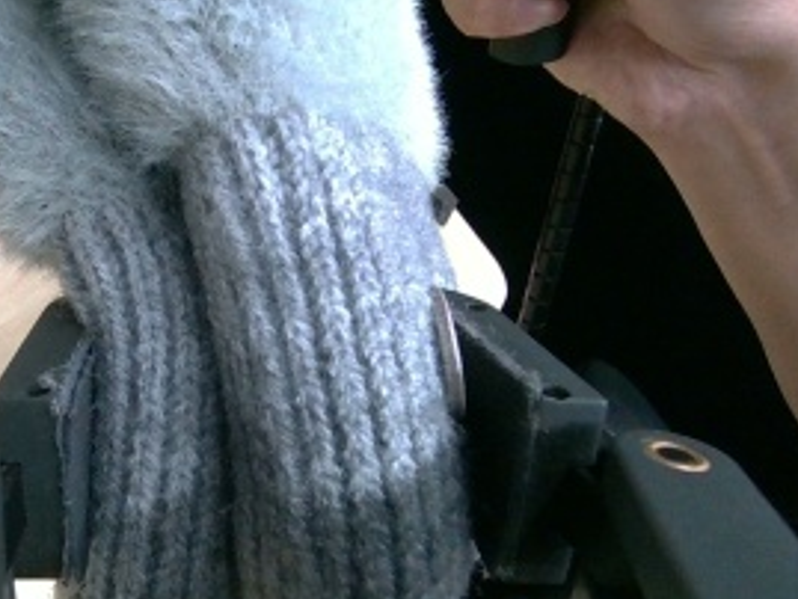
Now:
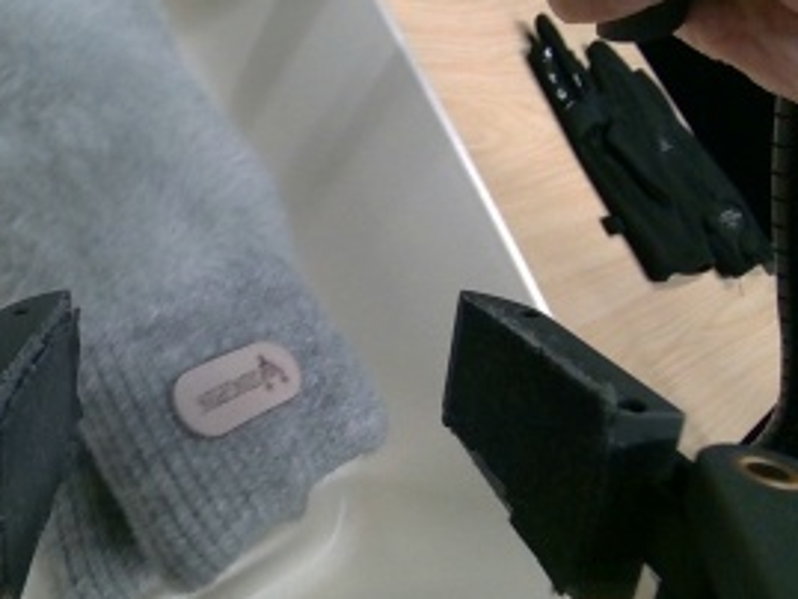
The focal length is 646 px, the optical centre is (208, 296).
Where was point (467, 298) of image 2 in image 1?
on the gripper
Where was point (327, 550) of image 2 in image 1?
out of view
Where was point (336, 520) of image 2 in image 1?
out of view
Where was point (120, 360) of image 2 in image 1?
moved
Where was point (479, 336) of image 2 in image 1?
on the gripper
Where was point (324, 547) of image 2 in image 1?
out of view
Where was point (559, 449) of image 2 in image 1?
on the gripper
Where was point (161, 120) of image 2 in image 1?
out of view
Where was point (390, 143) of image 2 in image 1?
out of view
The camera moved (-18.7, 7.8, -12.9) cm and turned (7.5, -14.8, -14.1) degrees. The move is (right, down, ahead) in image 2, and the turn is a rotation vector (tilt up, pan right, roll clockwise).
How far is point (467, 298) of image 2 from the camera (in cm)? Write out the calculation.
In image 1: it moves with the camera, so can't triangulate
Depth ≈ 9.7 cm
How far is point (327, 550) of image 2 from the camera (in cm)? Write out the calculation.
In image 1: out of view, so can't triangulate
Depth ≈ 22.6 cm
